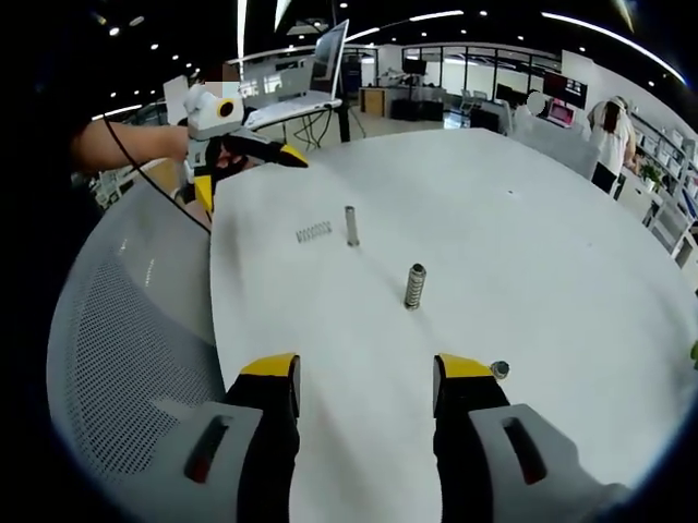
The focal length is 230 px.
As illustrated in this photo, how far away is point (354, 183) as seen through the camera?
0.458 metres

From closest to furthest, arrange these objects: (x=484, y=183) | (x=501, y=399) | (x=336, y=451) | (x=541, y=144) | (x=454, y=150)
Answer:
1. (x=501, y=399)
2. (x=336, y=451)
3. (x=484, y=183)
4. (x=454, y=150)
5. (x=541, y=144)

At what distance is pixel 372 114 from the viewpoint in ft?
14.473

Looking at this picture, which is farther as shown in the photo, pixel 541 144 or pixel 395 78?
pixel 395 78

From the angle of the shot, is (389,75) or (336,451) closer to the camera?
(336,451)

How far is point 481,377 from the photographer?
0.074m

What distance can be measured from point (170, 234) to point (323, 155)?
1.526ft

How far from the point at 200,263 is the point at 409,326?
1.070 feet

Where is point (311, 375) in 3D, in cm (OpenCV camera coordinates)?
(-4.4, 10.8, 19.0)

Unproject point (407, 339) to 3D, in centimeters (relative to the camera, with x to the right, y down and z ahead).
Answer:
(4.7, 7.9, 21.2)

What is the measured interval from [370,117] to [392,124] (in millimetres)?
692

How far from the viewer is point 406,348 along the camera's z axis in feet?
0.674

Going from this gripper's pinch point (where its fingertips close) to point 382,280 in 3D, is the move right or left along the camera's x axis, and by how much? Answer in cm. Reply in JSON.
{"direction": "right", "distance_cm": 2.3}

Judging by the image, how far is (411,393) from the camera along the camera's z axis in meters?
0.172

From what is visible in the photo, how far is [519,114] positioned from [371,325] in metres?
1.235

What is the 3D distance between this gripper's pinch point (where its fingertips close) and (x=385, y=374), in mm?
78

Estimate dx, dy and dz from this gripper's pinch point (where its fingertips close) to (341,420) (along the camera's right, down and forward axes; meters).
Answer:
(-0.018, 0.074, 0.033)

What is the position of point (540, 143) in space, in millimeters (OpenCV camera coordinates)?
(849, -537, 730)

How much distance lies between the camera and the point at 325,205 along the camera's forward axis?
1.310 feet

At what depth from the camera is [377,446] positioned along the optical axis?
0.140 meters

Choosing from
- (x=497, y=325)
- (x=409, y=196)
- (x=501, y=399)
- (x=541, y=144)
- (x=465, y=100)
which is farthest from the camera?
(x=465, y=100)

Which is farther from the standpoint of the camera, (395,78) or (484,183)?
(395,78)

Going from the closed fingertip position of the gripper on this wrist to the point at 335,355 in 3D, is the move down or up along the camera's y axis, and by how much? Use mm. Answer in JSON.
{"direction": "down", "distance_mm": 31}

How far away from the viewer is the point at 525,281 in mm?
248

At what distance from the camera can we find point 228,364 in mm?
194

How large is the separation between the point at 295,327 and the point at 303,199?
0.269 m

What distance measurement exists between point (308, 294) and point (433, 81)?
584.1cm
